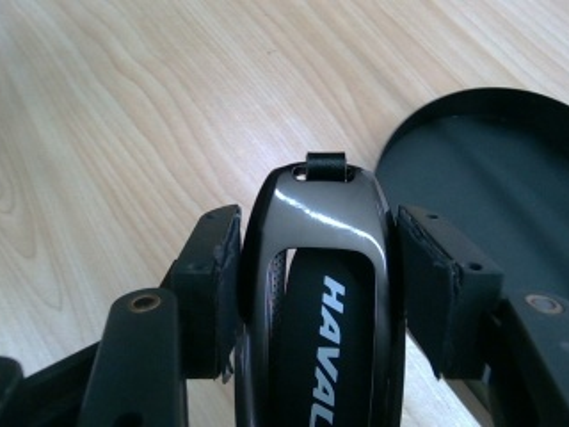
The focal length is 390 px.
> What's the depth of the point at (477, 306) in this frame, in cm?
Around 7 cm.
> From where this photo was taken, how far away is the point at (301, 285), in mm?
Around 85 mm.
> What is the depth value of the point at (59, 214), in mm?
Around 249 mm.
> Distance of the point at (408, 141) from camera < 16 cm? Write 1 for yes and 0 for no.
0
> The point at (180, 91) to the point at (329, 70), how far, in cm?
Around 11 cm.
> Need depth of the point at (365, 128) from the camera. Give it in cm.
Around 26 cm.
